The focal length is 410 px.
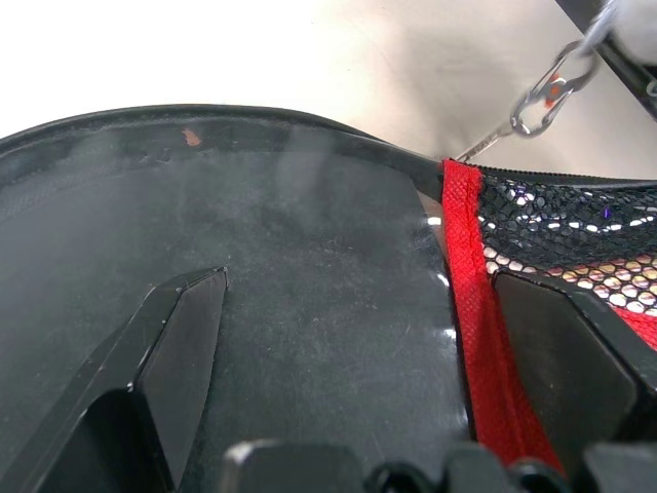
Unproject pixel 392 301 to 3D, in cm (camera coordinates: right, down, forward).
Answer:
(1.7, 1.3, 10.7)

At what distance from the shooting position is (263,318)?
0.337 feet

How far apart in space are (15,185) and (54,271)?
0.03m

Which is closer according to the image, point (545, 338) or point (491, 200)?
point (545, 338)

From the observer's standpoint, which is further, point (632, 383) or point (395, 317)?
point (395, 317)

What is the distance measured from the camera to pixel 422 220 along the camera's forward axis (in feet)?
0.39

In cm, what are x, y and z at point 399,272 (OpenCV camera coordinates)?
(1.9, 0.6, 11.1)

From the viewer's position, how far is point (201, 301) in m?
0.09

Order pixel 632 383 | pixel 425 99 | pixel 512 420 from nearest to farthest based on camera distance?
pixel 632 383 < pixel 512 420 < pixel 425 99

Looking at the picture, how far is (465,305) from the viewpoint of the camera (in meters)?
0.10

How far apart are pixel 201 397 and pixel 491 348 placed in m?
0.07

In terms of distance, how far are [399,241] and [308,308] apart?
0.108 feet

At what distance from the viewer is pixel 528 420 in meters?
0.09

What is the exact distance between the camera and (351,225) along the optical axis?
0.390 ft

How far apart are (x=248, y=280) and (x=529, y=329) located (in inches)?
2.69

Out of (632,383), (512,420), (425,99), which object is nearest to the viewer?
(632,383)

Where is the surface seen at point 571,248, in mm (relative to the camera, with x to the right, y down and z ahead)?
(67, -1, 112)

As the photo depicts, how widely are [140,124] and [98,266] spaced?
47 millimetres

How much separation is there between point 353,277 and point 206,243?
0.04 m

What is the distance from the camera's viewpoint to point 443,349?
0.10 meters

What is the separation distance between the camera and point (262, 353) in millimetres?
98

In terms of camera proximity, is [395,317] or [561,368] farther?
[395,317]

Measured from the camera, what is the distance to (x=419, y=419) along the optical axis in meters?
0.10
